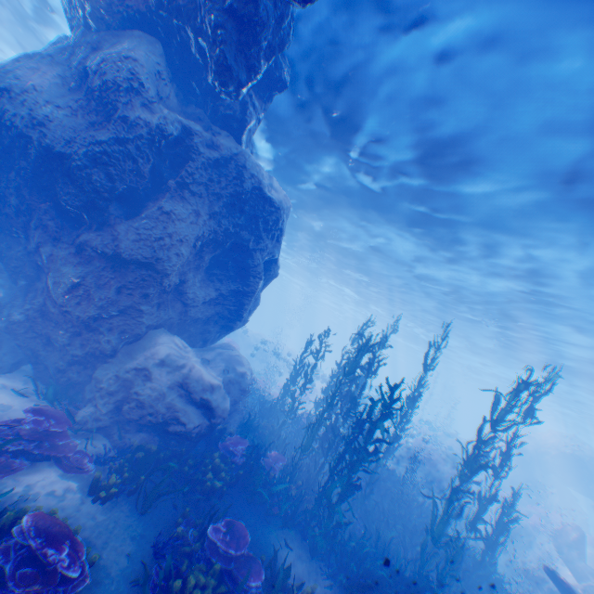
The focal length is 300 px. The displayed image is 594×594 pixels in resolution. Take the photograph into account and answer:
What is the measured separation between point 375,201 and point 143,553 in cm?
1477

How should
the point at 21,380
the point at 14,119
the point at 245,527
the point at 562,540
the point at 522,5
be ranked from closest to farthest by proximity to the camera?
1. the point at 522,5
2. the point at 245,527
3. the point at 14,119
4. the point at 21,380
5. the point at 562,540

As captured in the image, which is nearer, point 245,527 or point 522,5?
point 522,5

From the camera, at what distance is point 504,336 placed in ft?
75.0

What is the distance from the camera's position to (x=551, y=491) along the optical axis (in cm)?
2562

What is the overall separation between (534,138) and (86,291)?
12691 millimetres

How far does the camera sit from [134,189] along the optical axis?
859 centimetres

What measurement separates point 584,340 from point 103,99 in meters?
24.2

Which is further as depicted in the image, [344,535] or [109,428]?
[344,535]

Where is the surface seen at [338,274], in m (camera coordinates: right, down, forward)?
(4.42, -2.43, 31.77)

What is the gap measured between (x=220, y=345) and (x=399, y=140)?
10.6m

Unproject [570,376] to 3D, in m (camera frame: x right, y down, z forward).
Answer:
(21.66, 6.29, 23.53)

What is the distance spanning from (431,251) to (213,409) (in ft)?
44.6

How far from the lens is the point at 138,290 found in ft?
28.1

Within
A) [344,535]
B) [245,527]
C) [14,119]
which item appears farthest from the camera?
[344,535]

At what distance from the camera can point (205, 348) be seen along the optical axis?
12.3 metres

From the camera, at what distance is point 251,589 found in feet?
20.7

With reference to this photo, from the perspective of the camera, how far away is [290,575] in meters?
7.71

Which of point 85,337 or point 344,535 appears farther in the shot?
point 344,535

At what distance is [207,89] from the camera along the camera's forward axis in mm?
8914

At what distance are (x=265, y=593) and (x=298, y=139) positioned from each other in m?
15.0

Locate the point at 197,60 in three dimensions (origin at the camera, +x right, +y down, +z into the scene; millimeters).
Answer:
(-2716, -6431, 8086)

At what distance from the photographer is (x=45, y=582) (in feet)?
13.6
